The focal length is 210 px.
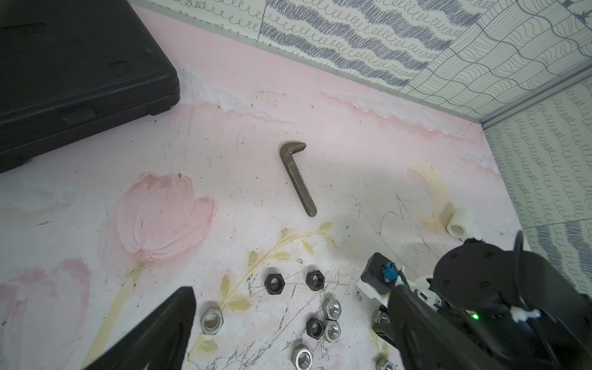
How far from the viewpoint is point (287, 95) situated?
0.452 metres

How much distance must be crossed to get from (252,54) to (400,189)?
439mm

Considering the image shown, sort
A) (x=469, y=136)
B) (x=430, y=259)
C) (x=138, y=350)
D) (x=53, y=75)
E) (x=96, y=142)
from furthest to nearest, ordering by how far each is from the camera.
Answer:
(x=469, y=136) > (x=430, y=259) > (x=96, y=142) > (x=53, y=75) > (x=138, y=350)

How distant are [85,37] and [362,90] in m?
0.542

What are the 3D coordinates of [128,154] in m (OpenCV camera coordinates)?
(-0.239, -0.037, 0.301)

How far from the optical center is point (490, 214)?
57.2 cm

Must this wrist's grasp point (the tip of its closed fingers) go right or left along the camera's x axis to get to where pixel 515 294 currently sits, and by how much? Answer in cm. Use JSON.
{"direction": "right", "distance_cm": 17.4}

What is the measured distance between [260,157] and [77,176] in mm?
249

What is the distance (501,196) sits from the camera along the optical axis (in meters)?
0.623

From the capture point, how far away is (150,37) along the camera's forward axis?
0.982 feet

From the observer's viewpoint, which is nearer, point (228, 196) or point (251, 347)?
point (251, 347)

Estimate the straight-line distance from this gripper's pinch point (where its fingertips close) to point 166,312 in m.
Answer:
0.050

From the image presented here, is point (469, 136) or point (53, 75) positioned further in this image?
point (469, 136)

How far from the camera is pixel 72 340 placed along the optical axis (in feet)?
0.720

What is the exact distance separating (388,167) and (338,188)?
15.9 centimetres

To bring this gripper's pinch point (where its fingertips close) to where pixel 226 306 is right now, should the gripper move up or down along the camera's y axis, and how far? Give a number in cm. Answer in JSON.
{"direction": "down", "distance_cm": 10.8}

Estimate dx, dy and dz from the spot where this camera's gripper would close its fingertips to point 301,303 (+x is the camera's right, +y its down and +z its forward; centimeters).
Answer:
(1.2, 12.4, 21.9)

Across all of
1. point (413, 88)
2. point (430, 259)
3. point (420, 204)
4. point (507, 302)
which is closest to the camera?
point (507, 302)

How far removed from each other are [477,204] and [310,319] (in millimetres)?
561

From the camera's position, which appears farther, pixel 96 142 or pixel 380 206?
pixel 380 206

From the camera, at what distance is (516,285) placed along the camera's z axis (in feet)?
0.534

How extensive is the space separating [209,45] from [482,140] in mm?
879

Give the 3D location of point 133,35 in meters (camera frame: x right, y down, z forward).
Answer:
(-0.224, -0.191, 0.289)

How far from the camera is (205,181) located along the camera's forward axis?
1.070 feet

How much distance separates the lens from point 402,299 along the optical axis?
0.290 feet

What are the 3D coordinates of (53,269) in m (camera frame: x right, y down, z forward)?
(-0.270, 0.093, 0.233)

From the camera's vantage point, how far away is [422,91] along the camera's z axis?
631 millimetres
